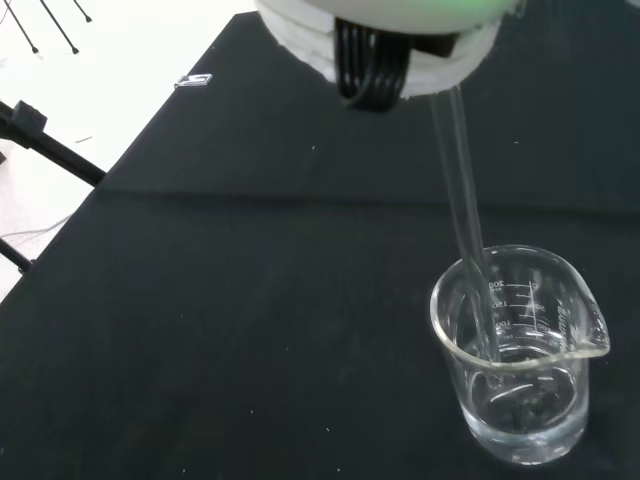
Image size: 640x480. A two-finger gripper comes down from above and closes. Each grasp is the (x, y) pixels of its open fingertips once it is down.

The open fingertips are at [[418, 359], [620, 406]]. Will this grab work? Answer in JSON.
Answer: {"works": true}

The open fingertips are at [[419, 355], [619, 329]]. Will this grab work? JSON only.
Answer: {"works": true}

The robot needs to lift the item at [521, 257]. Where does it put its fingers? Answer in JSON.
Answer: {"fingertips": [[419, 345], [620, 331]]}

